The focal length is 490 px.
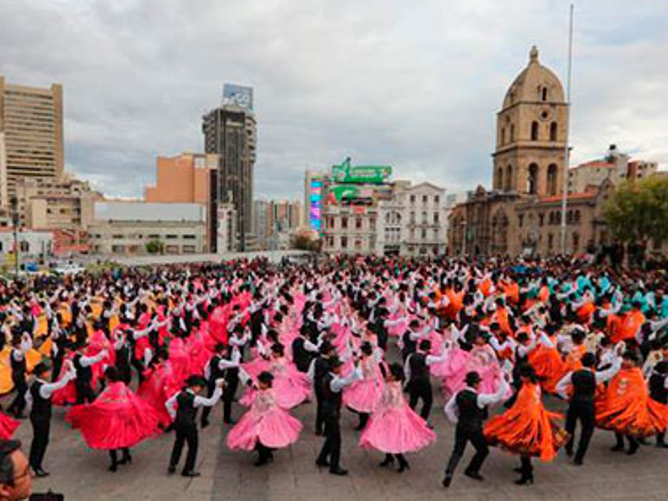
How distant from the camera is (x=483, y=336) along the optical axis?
30.2ft

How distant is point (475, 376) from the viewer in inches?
255

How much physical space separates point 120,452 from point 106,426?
1120 mm

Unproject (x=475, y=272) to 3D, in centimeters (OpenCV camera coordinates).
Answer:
(671, 112, 2478)

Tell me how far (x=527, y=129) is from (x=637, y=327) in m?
63.4

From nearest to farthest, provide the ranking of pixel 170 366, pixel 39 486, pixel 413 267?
1. pixel 39 486
2. pixel 170 366
3. pixel 413 267

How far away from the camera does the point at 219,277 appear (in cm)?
2517

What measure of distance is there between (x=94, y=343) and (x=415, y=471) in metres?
6.92

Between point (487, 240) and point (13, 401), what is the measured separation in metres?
66.4

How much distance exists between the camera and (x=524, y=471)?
648cm

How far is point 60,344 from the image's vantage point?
997 cm

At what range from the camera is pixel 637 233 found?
38.8 meters

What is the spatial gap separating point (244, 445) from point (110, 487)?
5.91ft

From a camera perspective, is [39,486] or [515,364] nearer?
[39,486]

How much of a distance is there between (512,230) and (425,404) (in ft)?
198

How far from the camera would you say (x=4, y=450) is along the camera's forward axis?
1.96 m

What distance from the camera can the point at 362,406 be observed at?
795 centimetres

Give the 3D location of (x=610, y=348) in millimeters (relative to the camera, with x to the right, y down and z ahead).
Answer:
(4550, 1648, 8677)

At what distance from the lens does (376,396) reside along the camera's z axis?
7970mm

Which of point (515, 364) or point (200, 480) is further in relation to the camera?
point (515, 364)

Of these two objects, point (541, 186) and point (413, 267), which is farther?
point (541, 186)

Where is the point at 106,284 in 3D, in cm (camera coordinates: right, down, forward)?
(-1009, 153, 2090)

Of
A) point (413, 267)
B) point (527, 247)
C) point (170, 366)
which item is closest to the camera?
point (170, 366)
